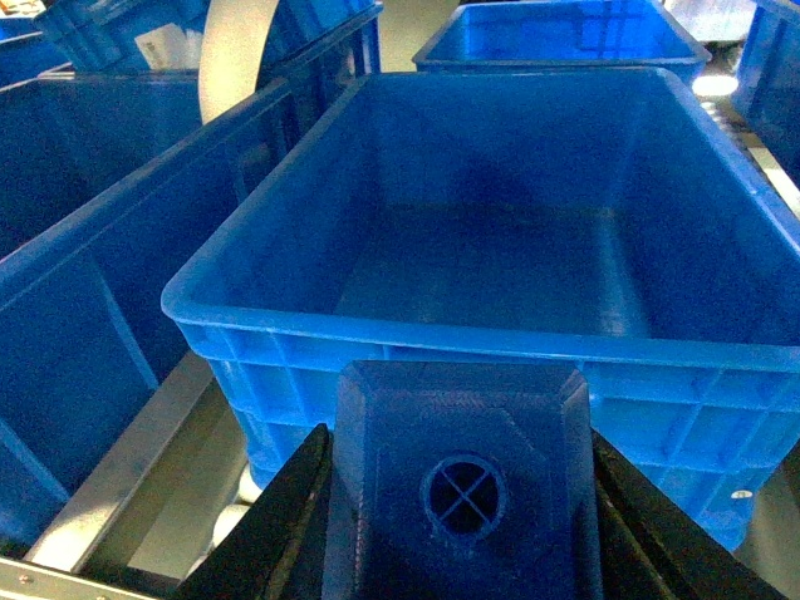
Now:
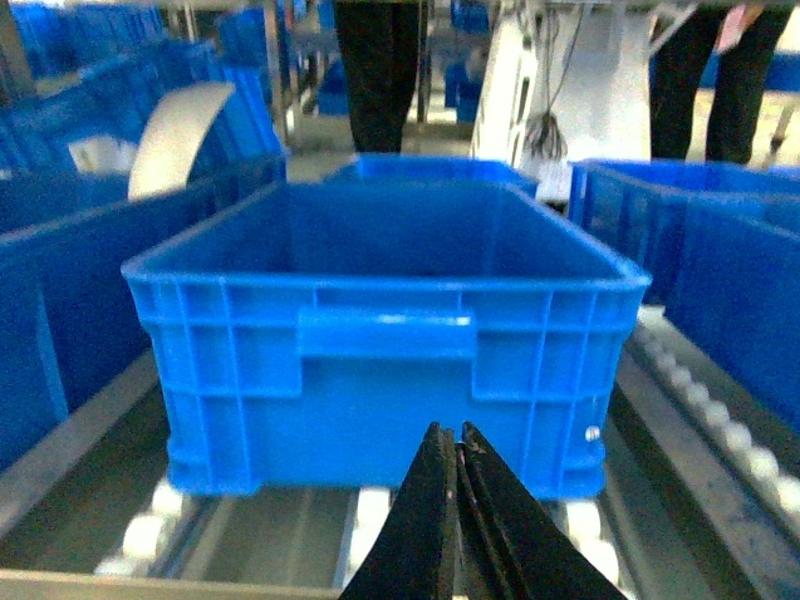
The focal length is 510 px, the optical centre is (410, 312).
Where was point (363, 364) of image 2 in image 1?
hidden
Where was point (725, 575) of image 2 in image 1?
out of view
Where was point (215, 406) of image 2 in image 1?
[284, 429]
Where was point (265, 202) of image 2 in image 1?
[345, 117]
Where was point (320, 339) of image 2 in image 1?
hidden
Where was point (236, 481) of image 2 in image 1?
hidden
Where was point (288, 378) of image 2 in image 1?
hidden
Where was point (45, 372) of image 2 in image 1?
[127, 352]
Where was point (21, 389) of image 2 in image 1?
[106, 375]
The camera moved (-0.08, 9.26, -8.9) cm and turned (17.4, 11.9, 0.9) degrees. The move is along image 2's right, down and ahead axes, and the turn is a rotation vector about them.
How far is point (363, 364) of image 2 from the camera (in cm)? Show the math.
In image 1: hidden, so can't triangulate
Depth by eye: about 31.7 cm
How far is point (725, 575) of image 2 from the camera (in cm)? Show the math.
In image 1: out of view, so can't triangulate
Depth by eye: about 30.5 cm
